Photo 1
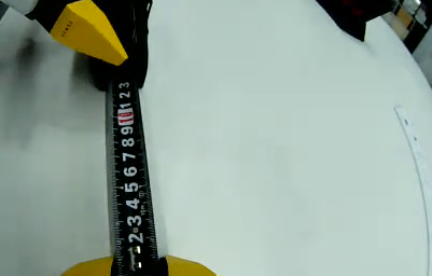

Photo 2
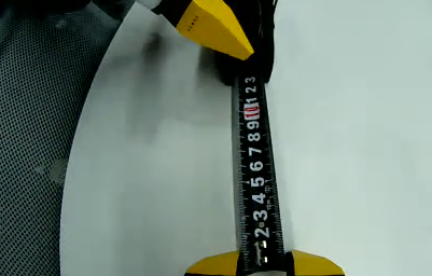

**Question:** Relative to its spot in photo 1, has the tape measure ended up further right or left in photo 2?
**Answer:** Right

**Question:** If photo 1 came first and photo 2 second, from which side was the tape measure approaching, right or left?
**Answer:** Left

